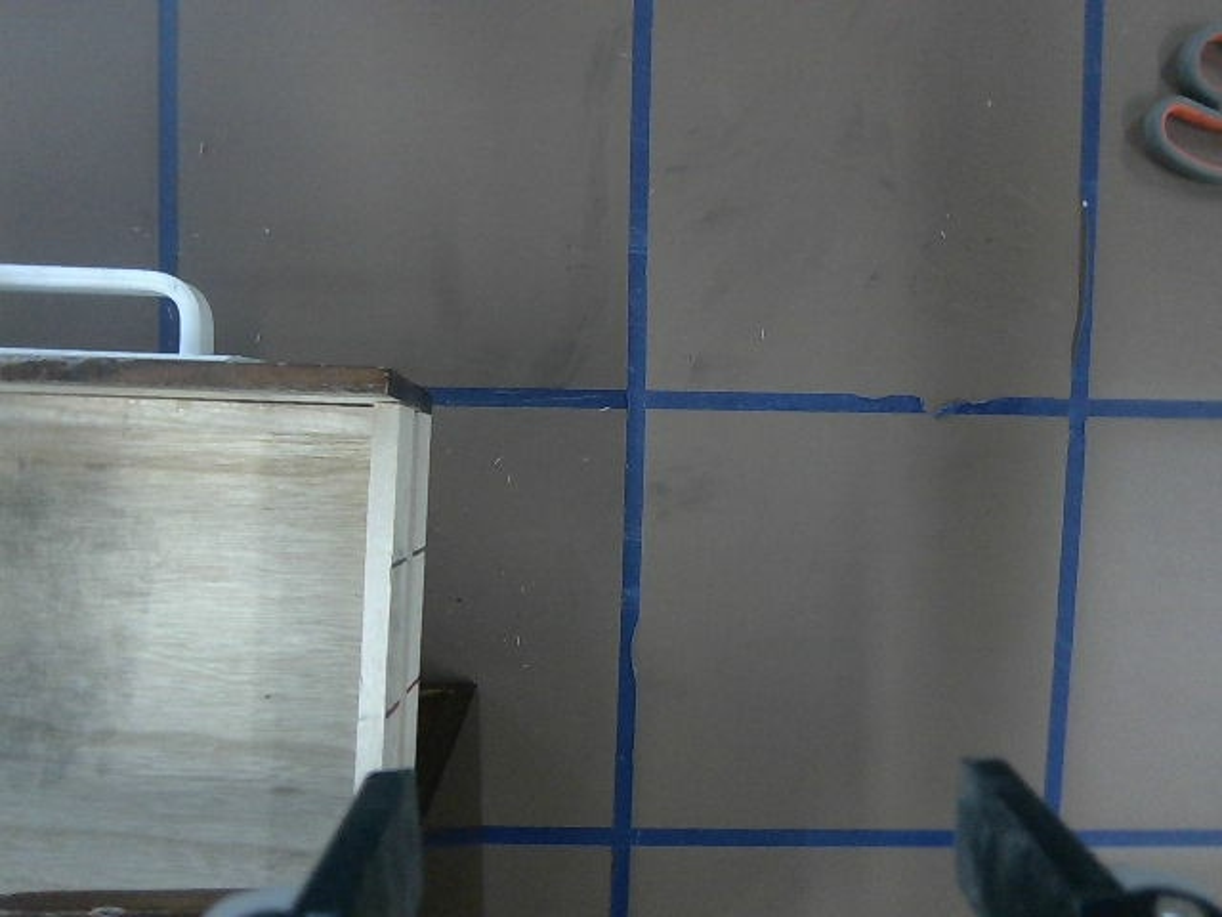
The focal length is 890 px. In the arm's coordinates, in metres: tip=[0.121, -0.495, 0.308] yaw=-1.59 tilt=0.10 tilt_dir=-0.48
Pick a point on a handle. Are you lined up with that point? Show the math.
Handle: at (23, 277)
Spot straight below the gripper: (618, 559)
Gap right in the picture ~ -0.214 m
Gap up in the picture ~ 0.124 m
Picture right, in the arm's axes = (cos(yaw), sin(yaw)) = (cos(-1.59), sin(-1.59)) = (-0.019, -1.000)
Picture up, in the arm's axes = (-sin(yaw), cos(yaw)) = (1.000, -0.019)
Move = gap right * picture right + gap up * picture up = -0.214 * (-0.019, -1.000) + 0.124 * (1.000, -0.019) = (0.128, 0.212) m
Goal = tip + move = (0.121, -0.495) + (0.128, 0.212) = (0.249, -0.283) m
Length of the move = sqrt(0.128**2 + 0.212**2) = 0.248 m
Lined up (within 0.02 m)? 0.248 >= 0.02, so no
